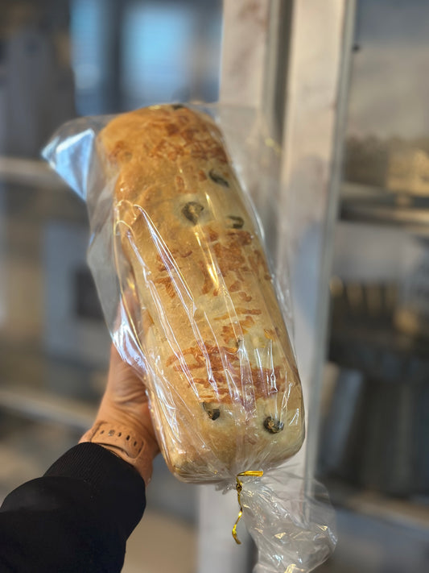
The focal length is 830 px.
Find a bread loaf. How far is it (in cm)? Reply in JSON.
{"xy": [201, 298], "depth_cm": 62.5}
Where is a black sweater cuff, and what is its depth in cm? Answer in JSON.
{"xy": [105, 481], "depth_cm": 66.5}
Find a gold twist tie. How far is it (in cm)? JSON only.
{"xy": [239, 497], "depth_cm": 62.7}
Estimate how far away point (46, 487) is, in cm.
63.3
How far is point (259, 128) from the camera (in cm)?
79.4
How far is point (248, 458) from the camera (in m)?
0.61
